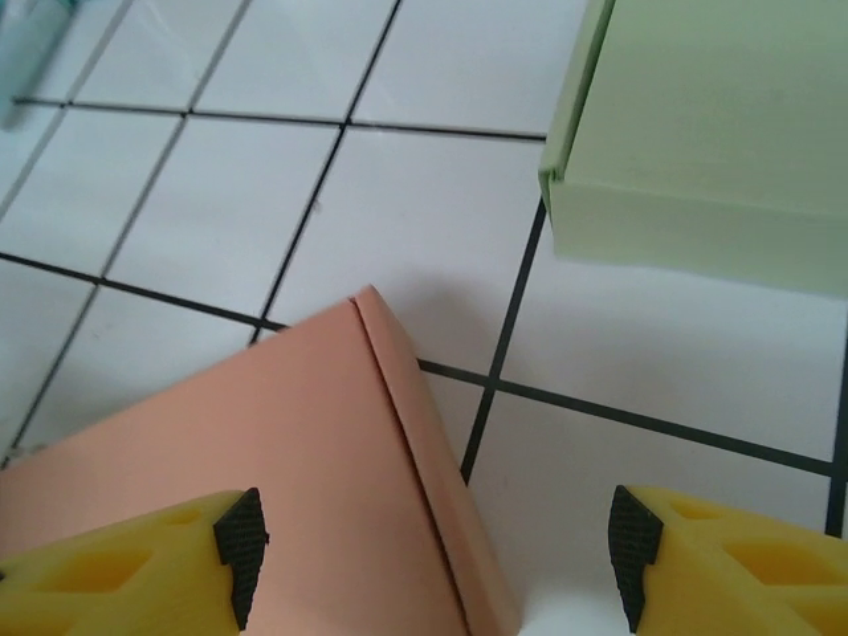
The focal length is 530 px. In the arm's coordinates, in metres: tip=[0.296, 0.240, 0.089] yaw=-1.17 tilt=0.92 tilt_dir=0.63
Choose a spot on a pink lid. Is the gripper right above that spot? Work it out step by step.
Pink lid: at (265, 452)
Going straight down, the gripper lands at: (507, 533)
Gap right in the image ≈ -0.061 m
Gap up in the image ≈ 0.022 m
Image right, in the arm's axes = (cos(yaw), sin(yaw)) = (cos(-1.17), sin(-1.17)) = (0.390, -0.921)
Image up, in the arm's axes = (-sin(yaw), cos(yaw)) = (0.921, 0.390)
Move = gap right · image right + gap up · image up = -0.061 · (0.390, -0.921) + 0.022 · (0.921, 0.390) = (-0.004, 0.065) m
New position = tip + move = (0.296, 0.240) + (-0.004, 0.065) = (0.292, 0.305) m
Distance to move = √((-0.004)² + 0.065²) = 0.065 m
Lined up (within 0.02 m)? 0.065 ≥ 0.02, so no
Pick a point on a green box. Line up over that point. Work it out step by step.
Green box: at (716, 146)
Going straight down, the gripper lands at: (507, 533)
Gap right in the image ≈ 0.072 m
Gap up in the image ≈ 0.094 m
Image right, in the arm's axes = (cos(yaw), sin(yaw)) = (cos(-1.17), sin(-1.17)) = (0.390, -0.921)
Image up, in the arm's axes = (-sin(yaw), cos(yaw)) = (0.921, 0.390)
Move = gap right · image right + gap up · image up = 0.072 · (0.390, -0.921) + 0.094 · (0.921, 0.390) = (0.115, -0.030) m
New position = tip + move = (0.296, 0.240) + (0.115, -0.030) = (0.411, 0.210) m
Distance to move = √(0.115² + (-0.030)²) = 0.119 m
Lined up before the move (within 0.02 m)? 0.119 ≥ 0.02, so no
